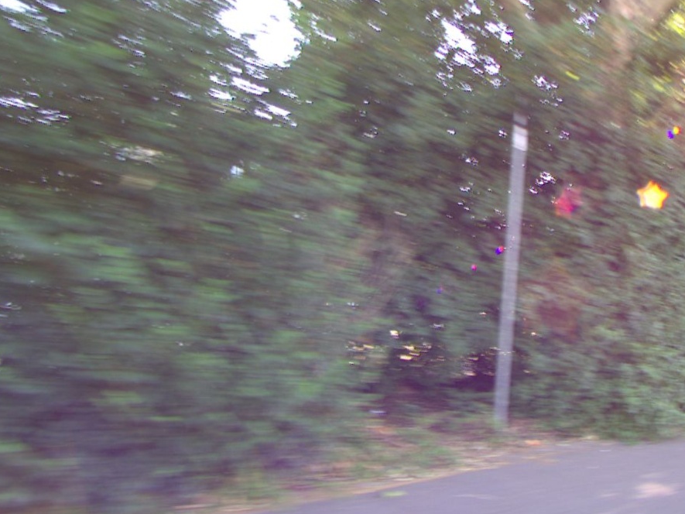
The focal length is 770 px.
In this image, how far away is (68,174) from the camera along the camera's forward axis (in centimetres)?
475

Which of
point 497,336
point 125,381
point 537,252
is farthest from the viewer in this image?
point 537,252

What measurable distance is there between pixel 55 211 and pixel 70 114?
0.60 metres

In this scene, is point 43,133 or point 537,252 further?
point 537,252

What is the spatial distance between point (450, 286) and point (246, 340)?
336 centimetres

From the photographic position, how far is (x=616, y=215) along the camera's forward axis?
8013 mm

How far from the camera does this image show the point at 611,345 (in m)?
7.78

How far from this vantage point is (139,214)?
498cm

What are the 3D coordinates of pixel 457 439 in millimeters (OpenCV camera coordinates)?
(1040, 1587, 6816)

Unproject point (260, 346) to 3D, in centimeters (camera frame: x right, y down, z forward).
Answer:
(-52, 55, 488)

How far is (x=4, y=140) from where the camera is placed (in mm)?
4413

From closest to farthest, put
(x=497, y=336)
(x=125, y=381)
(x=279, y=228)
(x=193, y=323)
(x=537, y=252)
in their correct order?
(x=125, y=381)
(x=193, y=323)
(x=279, y=228)
(x=497, y=336)
(x=537, y=252)

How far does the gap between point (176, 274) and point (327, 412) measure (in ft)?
5.01

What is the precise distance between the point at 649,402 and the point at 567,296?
1.42 meters

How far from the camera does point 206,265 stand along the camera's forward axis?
5025 millimetres

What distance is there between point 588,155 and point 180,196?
4.58m

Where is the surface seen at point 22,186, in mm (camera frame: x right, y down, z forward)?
(-1912, -399, 4723)

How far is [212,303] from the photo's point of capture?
16.3 ft

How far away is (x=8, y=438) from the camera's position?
15.4 feet

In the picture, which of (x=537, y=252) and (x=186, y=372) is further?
(x=537, y=252)

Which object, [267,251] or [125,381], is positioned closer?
[125,381]

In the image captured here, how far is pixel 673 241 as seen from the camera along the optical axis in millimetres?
8487

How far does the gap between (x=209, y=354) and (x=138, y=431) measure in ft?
2.26
